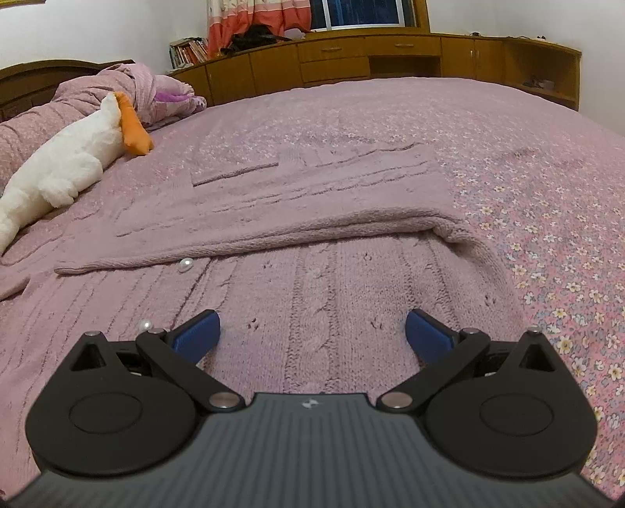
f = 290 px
* **point (183,262) distance from viewpoint:** 214 millimeters
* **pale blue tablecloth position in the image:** not in the image
* **point (507,215) vs point (136,31) farther:** point (136,31)
* **sweater visible:** yes
